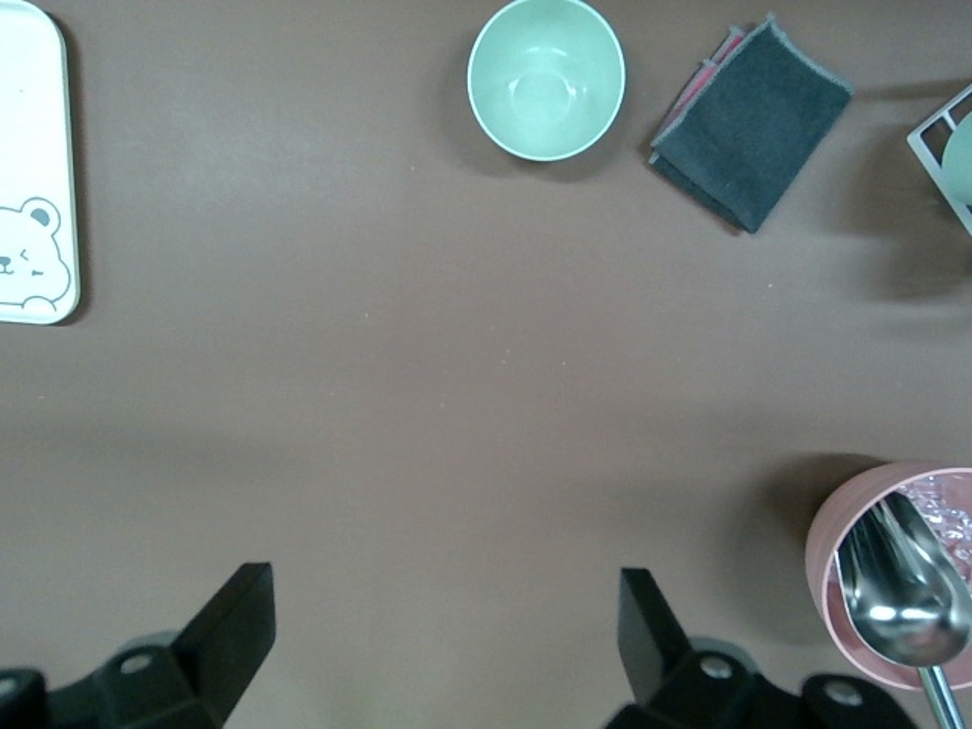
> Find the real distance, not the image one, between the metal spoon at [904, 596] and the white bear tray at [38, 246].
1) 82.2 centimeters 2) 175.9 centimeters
1
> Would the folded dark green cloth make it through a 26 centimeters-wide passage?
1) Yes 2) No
1
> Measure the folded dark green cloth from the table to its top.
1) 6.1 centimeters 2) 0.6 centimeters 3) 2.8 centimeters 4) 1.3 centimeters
3
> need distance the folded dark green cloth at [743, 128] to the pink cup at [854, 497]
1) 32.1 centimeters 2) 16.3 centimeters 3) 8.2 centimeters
1
